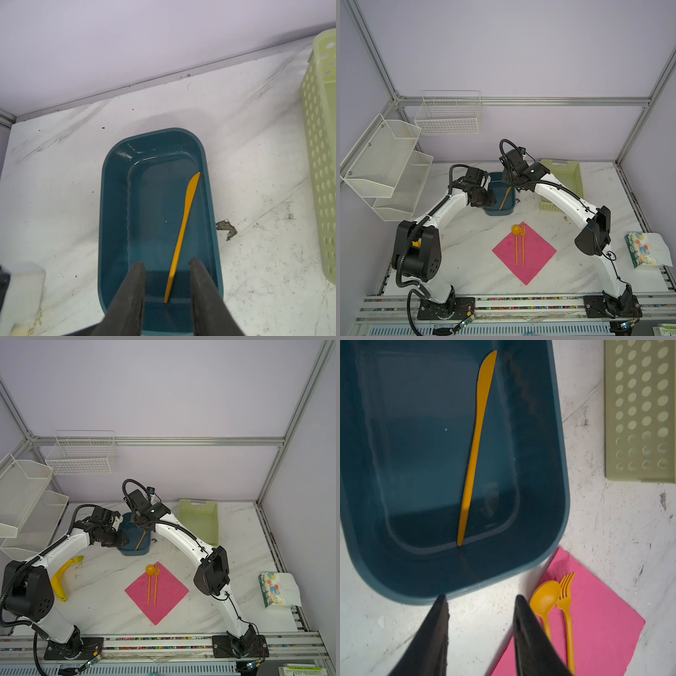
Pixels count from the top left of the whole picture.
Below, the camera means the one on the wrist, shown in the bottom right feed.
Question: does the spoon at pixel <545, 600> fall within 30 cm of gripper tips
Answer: yes

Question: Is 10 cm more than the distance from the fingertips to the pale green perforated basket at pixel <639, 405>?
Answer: no

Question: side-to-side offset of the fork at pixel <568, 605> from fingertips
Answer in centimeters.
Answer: I'd say 10.6 cm right.

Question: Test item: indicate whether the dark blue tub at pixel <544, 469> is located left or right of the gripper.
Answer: That's right.

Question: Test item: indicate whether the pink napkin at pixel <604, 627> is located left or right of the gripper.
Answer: Easy: right.

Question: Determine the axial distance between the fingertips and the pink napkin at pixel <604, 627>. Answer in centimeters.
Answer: Roughly 10.8 cm.

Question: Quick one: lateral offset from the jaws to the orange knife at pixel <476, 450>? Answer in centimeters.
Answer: Should be 0.4 cm left.

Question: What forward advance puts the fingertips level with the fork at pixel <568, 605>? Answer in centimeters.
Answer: About 10.3 cm.

